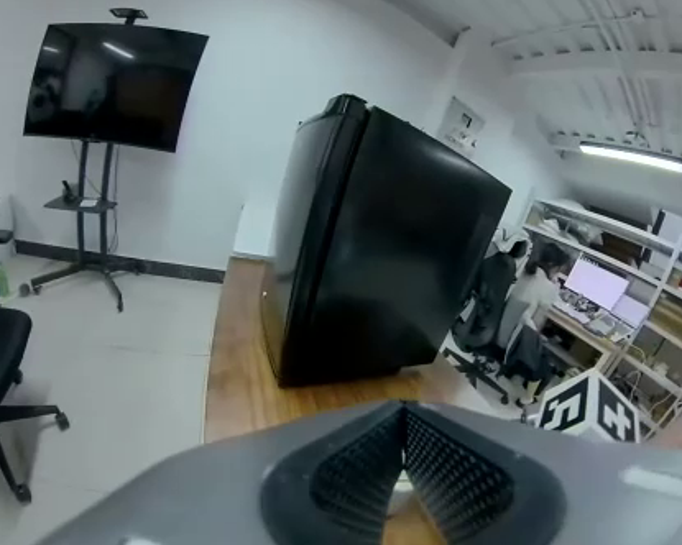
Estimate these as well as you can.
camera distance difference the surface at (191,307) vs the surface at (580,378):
159 cm.
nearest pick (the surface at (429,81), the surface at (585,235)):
The surface at (429,81).
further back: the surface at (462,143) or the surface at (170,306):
The surface at (462,143).
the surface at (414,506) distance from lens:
26 cm.
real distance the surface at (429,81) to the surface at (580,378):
244 cm.
